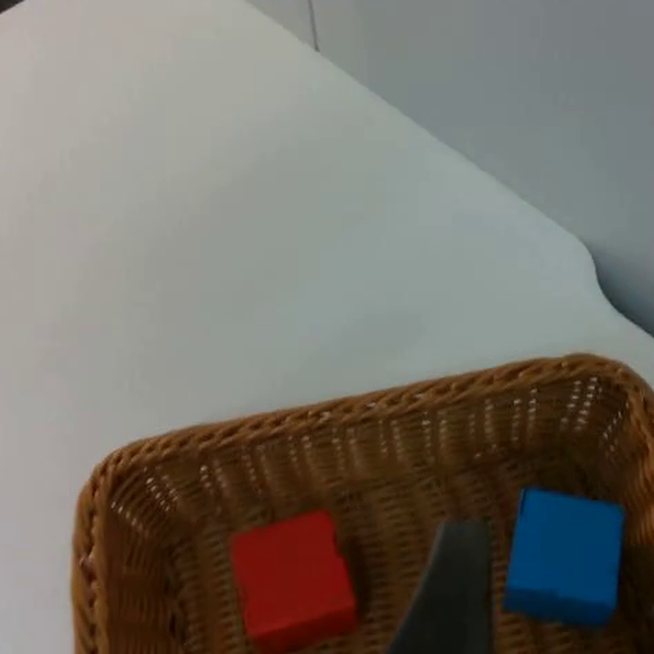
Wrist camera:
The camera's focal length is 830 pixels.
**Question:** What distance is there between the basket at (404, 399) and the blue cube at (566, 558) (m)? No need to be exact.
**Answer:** Approximately 0.11 m.

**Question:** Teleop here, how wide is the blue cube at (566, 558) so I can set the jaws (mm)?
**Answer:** Approximately 50 mm.

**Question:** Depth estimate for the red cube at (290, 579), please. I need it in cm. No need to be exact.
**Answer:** Approximately 39 cm.

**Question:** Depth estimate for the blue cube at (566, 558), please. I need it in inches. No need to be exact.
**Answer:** Approximately 15 in.

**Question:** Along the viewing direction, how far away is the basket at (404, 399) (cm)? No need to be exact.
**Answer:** Approximately 43 cm.

